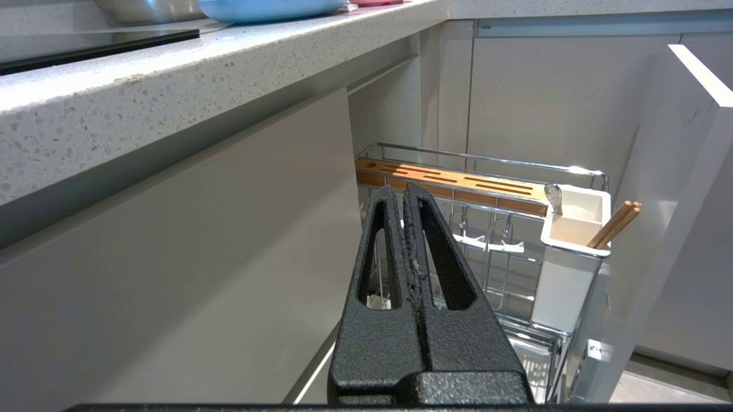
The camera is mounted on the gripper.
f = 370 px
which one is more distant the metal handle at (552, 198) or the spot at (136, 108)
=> I'd go with the metal handle at (552, 198).
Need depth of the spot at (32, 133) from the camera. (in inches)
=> I'd estimate 6.8 inches.
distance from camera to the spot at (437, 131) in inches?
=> Somewhere near 32.4 inches.
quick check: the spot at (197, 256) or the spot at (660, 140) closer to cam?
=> The spot at (197, 256) is in front.
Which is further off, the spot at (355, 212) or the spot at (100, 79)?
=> Looks like the spot at (355, 212).
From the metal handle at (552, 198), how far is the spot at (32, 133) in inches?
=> Best guess: 23.4 inches.
